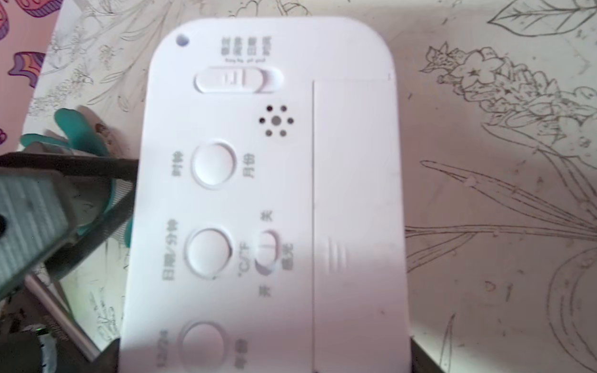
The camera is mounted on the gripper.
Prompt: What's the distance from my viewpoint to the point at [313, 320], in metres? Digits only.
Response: 0.084

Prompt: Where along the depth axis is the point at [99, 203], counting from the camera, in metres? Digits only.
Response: 0.156

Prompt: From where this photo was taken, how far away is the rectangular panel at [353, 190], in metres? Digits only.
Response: 0.091

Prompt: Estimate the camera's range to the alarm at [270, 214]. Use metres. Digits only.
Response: 0.089

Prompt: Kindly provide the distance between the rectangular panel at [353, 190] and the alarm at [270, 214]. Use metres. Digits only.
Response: 0.024

